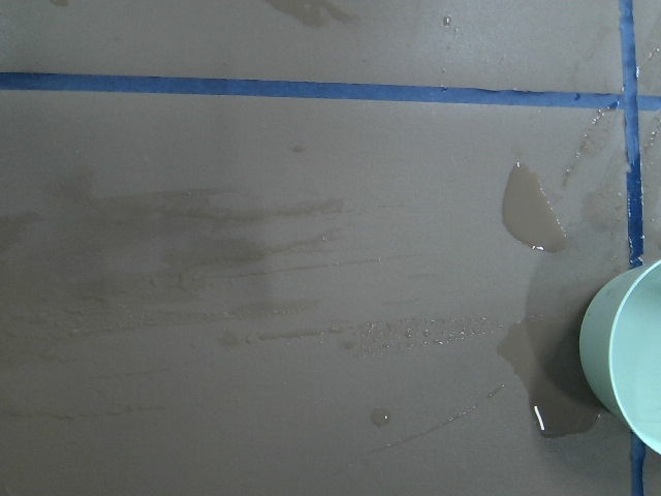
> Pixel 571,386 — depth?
About 0.303 meters from the camera.
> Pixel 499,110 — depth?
About 0.305 meters from the camera.
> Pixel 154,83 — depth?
About 0.283 meters from the camera.
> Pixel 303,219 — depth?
About 0.289 meters from the camera.
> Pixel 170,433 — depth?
About 0.277 meters from the camera.
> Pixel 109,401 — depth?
About 0.274 meters from the camera.
